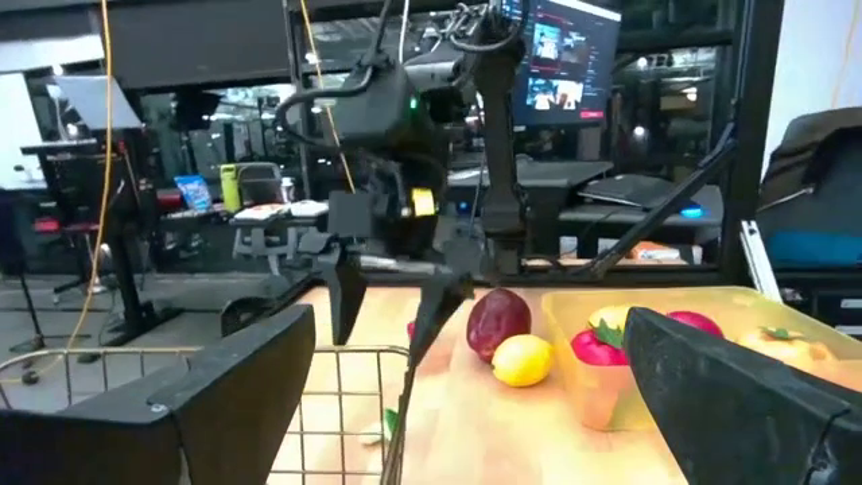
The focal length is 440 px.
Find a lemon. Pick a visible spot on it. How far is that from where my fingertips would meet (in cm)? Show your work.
Where the fingertips would meet: at (475, 323), depth: about 11.0 cm
Lemon: at (521, 361), depth: about 44.7 cm
Forward = object depth - fingertip depth = 44.7 - 11.0 = 33.7 cm
Right of the fingertips: about 7.9 cm
Down from the fingertips: about 9.8 cm
Straight-line distance = sqrt(forward^2 + right^2 + down^2) = sqrt(33.7^2 + 7.9^2 + 9.8^2) = 36.0 cm
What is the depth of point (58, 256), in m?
3.35
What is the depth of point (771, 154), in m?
1.31
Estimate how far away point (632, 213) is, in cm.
104.3
